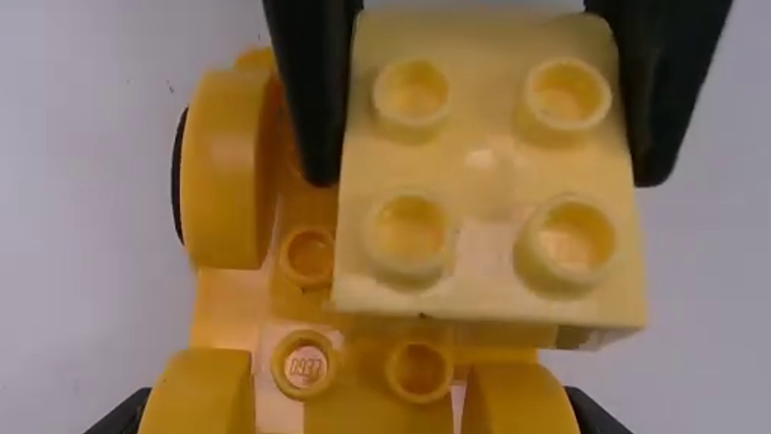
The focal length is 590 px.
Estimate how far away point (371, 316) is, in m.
0.07
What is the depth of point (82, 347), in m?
0.11
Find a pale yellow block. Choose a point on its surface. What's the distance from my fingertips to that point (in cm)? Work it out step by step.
Where the fingertips would meet: pixel (348, 424), depth ≈ 9.5 cm
Pale yellow block: pixel (489, 162), depth ≈ 6.6 cm
Ahead = object depth - fingertip depth = 6.6 - 9.5 = -2.9 cm
Right of the fingertips ≈ 1.6 cm
Down from the fingertips ≈ -4.0 cm
Total distance = √(ahead² + right² + down²) = √((-2.9)² + 1.6² + (-4.0)²) = 5.2 cm
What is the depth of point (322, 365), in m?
0.09
